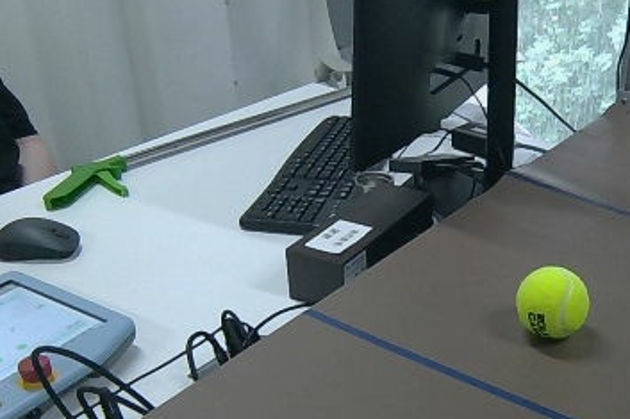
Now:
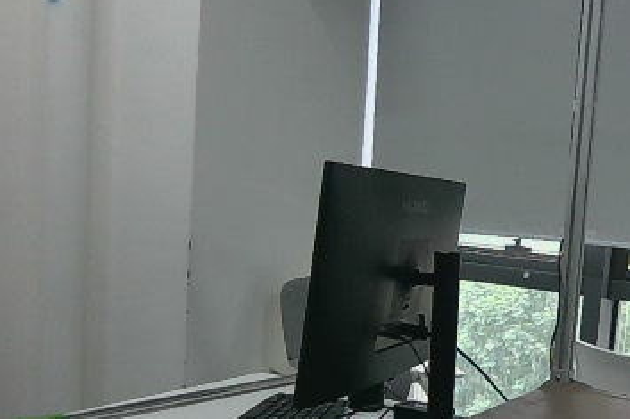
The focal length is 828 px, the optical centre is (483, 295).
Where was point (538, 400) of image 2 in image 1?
[602, 132]
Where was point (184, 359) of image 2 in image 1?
[231, 55]
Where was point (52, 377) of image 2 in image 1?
[103, 74]
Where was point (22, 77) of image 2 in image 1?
out of view
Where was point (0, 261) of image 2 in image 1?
out of view
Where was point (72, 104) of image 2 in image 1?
out of view
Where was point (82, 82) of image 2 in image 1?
out of view
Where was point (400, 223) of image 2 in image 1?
out of view
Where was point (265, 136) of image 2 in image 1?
out of view
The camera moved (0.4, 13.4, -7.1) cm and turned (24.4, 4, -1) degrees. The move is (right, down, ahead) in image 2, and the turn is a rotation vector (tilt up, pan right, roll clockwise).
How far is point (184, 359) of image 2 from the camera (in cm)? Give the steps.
Same point in image 1: (231, 55)
Lens distortion: small
With the camera's turn undone = (231, 55) rotated by (-24.4, -4, 1) degrees = (176, 409)
Parallax in y = 409 - 359 = 50 px
Pixels from centre = 409 - 295 = 114 px
Depth = (focal length × move down - pixels from centre × move ahead) / parallax = (828 × 13.4 - 114 × (-7.1)) / 50 = (11095.2 - (-809.4)) / 50 = 11904.6 / 50 = 238.1 cm
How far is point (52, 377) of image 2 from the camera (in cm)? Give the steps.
Same point in image 1: (103, 74)
Lens distortion: small
With the camera's turn undone = (103, 74) rotated by (-24.4, -4, 1) degrees = (41, 424)
Parallax in y = 424 - 377 = 47 px
Pixels from centre = 424 - 295 = 129 px
Depth = (focal length × move down - pixels from centre × move ahead) / parallax = (828 × 13.4 - 129 × (-7.1)) / 47 = (11095.2 - (-915.9)) / 47 = 12011.1 / 47 = 255.6 cm
